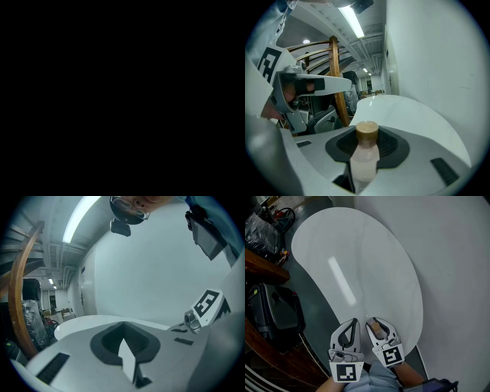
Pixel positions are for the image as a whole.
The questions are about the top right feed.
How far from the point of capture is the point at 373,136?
8.1 centimetres

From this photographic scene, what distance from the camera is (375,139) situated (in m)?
0.084

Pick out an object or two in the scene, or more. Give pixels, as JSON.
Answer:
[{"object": "brown cap", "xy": [367, 130]}]

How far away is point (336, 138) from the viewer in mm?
57
